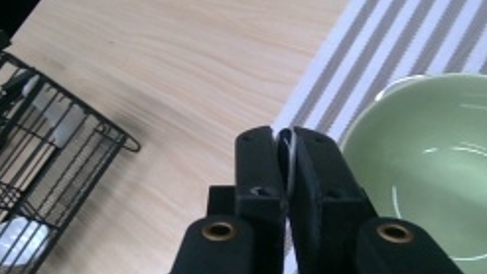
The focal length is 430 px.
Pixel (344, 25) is 0 cm above the table.
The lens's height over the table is 30 cm.
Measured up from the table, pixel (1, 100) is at 7 cm.
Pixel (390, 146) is 4 cm above the table.
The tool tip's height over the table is 21 cm.
